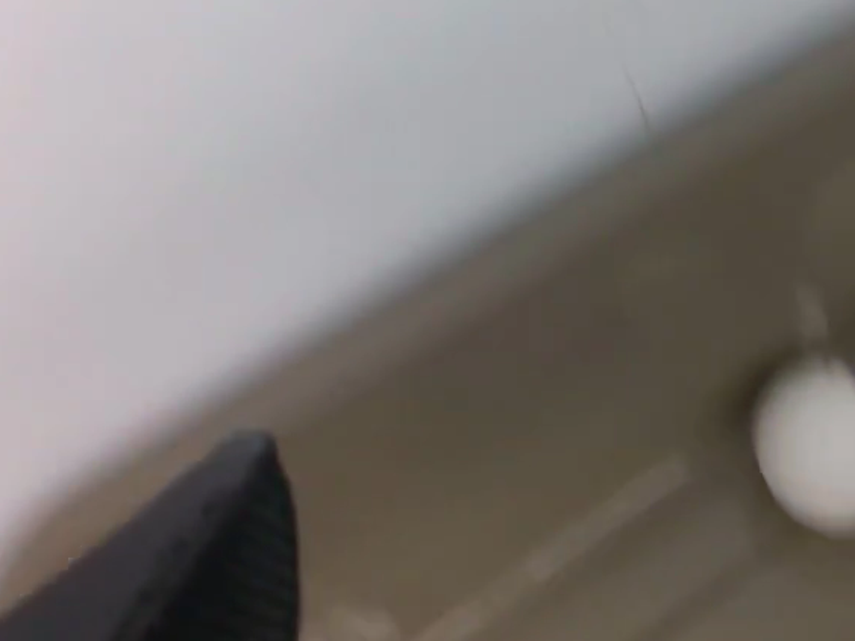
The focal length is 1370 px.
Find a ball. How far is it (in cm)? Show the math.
Location: (828, 425)
Edges: (835, 361), (835, 537)
Span in pixels = 537 - 361 = 176 px
Actual span ≈ 4.5 cm
Distance = focal length × actual span / span in pixels = 1370 × 4.5 / 176 = 35.0 cm
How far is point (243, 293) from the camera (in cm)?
28.2
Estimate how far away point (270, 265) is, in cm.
28.2
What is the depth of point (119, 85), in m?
0.230
